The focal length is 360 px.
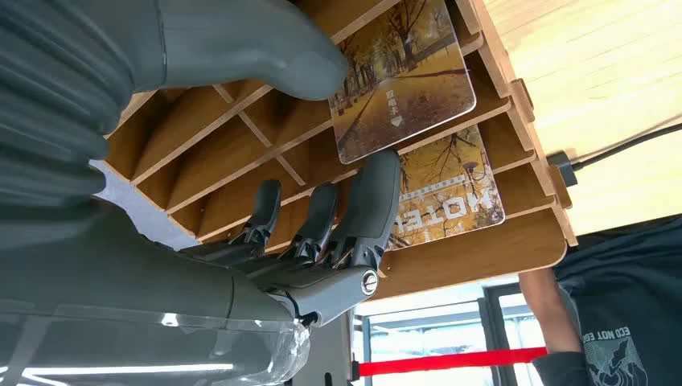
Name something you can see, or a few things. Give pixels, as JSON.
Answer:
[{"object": "card", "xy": [402, 80]}]

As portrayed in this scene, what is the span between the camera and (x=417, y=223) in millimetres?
145
